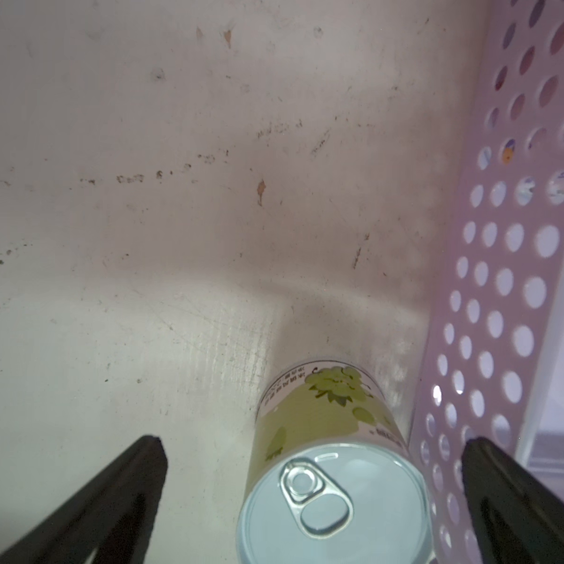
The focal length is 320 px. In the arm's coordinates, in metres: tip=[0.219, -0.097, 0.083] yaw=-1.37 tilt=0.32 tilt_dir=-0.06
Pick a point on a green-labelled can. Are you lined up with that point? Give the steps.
Green-labelled can: at (328, 428)
Where the gripper would land: (300, 356)
Gap right in the picture ≈ 0.007 m
Gap up in the picture ≈ -0.005 m
Picture right, in the arm's axes = (cos(yaw), sin(yaw)) = (cos(-1.37), sin(-1.37)) = (0.199, -0.980)
Picture up, in the arm's axes = (-sin(yaw), cos(yaw)) = (0.980, 0.199)
Move = gap right × picture right + gap up × picture up = 0.007 × (0.199, -0.980) + (-0.005) × (0.980, 0.199) = (-0.004, -0.008) m
Goal = tip + move = (0.219, -0.097) + (-0.004, -0.008) = (0.215, -0.105) m
Length of the move = √((-0.004)² + (-0.008)²) = 0.009 m
Lined up (within 0.02 m)? 0.009 < 0.02, so yes
